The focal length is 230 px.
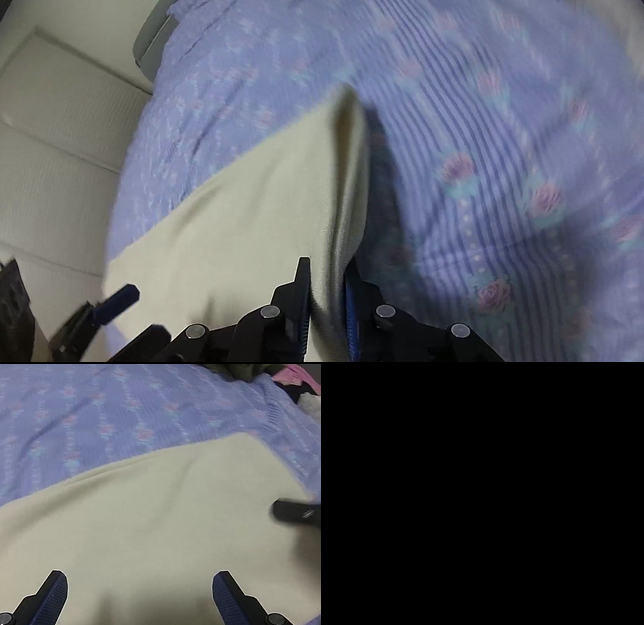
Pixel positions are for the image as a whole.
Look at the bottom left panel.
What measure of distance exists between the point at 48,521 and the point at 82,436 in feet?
0.434

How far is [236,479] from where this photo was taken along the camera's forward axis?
26.8cm

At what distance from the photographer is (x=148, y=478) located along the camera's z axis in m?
0.260

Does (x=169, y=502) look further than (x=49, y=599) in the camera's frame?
Yes

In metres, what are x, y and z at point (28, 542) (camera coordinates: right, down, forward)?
(-0.141, 0.049, 0.208)

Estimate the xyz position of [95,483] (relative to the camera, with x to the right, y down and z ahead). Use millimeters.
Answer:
(-74, -13, 252)

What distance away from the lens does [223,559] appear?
0.707ft

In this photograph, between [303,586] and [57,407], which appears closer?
[303,586]

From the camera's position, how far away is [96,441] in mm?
289

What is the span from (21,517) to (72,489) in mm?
69

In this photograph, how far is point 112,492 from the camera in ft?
0.811

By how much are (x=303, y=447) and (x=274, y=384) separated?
208mm

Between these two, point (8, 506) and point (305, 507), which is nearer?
point (305, 507)

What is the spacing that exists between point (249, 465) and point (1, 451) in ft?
1.162

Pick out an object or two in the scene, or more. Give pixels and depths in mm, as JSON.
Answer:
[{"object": "purple bed", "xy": [25, 404], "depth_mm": 332}, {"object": "cream pants", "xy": [128, 530], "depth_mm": 226}]

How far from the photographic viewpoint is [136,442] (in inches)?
11.45

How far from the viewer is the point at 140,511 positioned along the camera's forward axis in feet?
0.780

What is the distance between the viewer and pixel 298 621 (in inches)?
6.70
